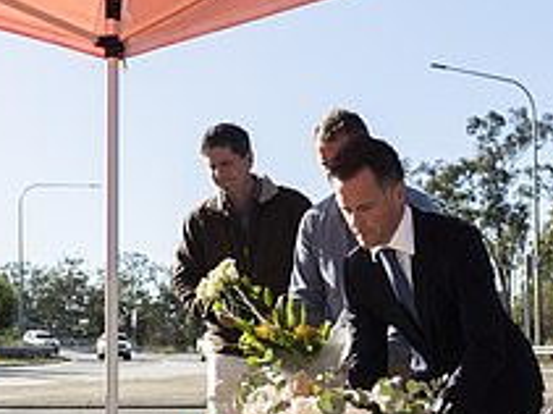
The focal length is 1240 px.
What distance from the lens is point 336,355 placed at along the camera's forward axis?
400 cm

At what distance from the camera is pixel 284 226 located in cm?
566

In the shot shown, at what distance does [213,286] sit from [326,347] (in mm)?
625

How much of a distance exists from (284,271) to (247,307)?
1120 mm

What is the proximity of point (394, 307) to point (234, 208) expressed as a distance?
176cm

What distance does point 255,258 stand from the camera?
5.62 metres

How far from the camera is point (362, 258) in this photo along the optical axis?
411cm

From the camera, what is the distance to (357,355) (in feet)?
13.6

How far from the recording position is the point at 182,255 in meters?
5.81

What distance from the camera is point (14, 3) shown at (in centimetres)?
515

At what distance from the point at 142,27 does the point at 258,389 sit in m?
1.98

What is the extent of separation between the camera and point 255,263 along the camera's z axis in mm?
5612

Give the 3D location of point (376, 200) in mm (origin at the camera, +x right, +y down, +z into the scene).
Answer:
(306, -20, 3799)

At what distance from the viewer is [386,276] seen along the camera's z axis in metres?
4.06

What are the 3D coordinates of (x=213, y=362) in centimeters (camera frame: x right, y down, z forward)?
(-28, 70, 556)

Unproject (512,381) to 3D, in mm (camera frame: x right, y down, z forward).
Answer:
(746, 551, 3851)

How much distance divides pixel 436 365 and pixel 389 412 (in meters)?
0.52
